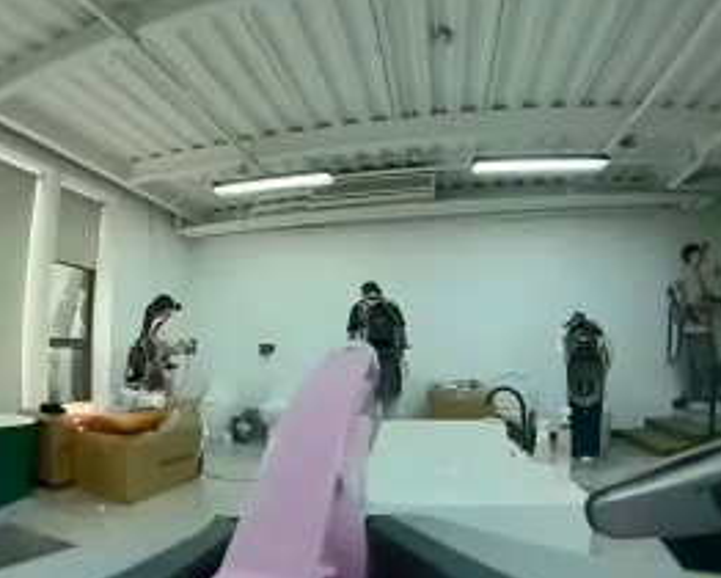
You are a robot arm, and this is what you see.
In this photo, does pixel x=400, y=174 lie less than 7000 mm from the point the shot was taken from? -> yes
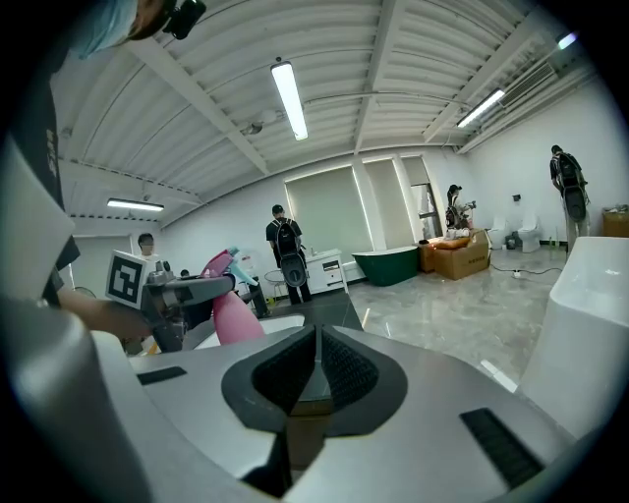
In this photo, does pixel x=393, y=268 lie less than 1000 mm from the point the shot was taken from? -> no
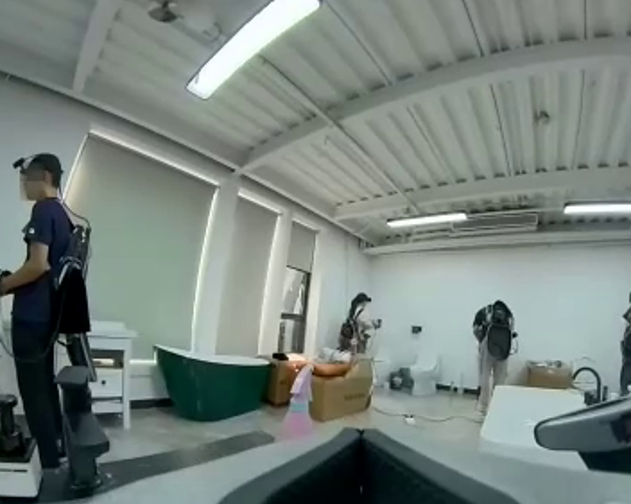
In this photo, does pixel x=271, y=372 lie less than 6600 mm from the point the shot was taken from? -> yes
